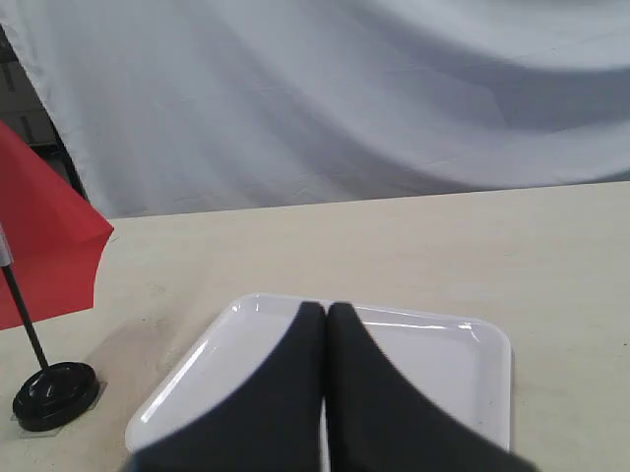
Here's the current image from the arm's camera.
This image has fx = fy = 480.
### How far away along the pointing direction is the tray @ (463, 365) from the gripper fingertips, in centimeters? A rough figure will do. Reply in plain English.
The approach-axis offset between the TCP and the tray @ (463, 365) is 22 centimeters.

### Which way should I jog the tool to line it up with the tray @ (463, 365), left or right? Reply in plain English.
To reach the tray @ (463, 365), the hand has to go right.

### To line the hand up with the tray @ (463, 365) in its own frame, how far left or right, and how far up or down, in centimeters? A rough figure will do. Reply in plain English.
The sideways and vertical offset from the gripper's axis to the tray @ (463, 365) is 12 centimeters to the right and 17 centimeters down.

